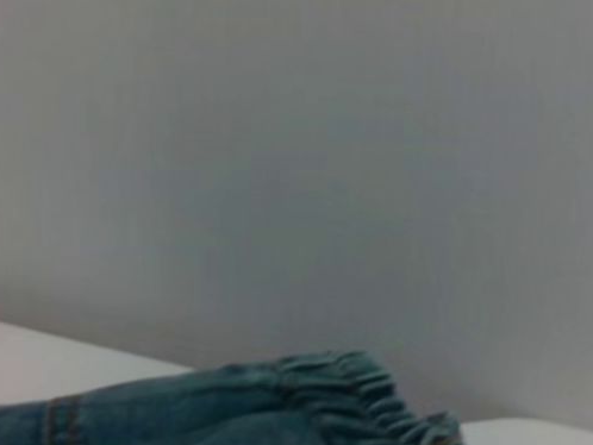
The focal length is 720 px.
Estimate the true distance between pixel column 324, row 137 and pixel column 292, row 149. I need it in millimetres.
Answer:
approx. 17 mm
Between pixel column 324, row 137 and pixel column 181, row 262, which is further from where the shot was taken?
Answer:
pixel column 181, row 262
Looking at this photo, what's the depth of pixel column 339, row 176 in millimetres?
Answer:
approx. 308 mm
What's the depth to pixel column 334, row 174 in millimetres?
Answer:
approx. 308 mm
